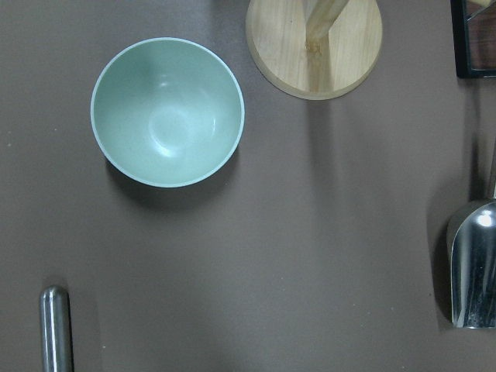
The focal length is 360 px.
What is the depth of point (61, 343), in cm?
33.6
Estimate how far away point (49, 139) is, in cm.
35.9
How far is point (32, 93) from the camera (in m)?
0.36
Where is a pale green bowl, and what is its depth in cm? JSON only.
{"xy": [167, 106], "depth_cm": 36.2}
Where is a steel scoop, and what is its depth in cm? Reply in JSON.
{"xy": [473, 225], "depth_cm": 35.4}
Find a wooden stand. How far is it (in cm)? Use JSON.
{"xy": [314, 48], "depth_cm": 37.8}
